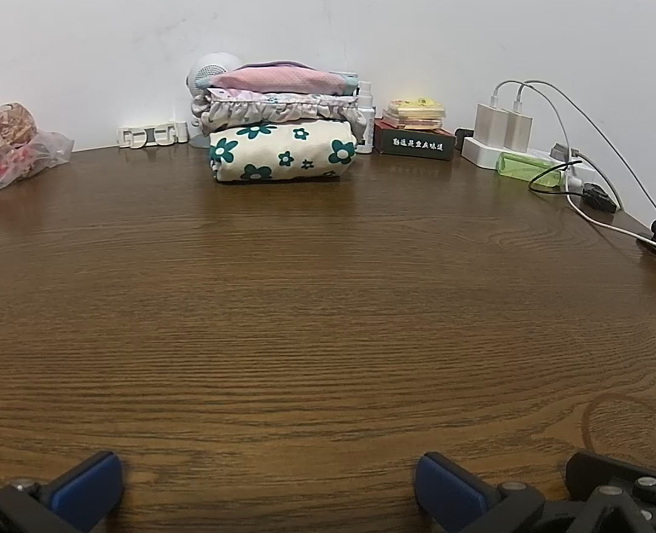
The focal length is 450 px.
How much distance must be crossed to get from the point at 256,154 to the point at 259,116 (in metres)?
0.039

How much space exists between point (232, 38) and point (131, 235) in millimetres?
393

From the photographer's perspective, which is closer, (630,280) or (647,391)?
(647,391)

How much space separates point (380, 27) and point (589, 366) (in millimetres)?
543

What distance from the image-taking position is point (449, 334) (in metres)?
0.230

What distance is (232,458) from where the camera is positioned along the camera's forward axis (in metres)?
0.148

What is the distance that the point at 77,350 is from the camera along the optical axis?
0.625 feet

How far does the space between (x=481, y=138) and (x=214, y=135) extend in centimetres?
37.8

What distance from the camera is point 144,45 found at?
54.2cm

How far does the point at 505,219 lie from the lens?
40.5 centimetres

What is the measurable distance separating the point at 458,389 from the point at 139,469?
0.462ft

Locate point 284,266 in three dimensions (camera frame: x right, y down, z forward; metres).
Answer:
(-0.027, 0.000, 0.279)

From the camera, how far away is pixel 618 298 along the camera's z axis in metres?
0.295

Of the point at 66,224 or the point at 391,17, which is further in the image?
the point at 391,17

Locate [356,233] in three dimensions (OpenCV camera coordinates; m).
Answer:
(0.021, -0.025, 0.334)

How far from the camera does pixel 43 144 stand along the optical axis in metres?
0.473

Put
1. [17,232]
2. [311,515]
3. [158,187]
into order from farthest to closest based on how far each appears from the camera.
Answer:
[158,187] > [17,232] > [311,515]

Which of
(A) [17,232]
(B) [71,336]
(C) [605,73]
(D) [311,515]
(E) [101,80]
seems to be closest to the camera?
(D) [311,515]

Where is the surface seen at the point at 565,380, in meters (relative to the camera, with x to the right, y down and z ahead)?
(0.127, 0.053, 0.206)

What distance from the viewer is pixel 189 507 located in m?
0.127

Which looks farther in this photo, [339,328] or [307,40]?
[307,40]

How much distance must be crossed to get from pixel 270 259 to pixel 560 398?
0.627 feet

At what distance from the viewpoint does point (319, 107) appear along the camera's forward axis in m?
0.408
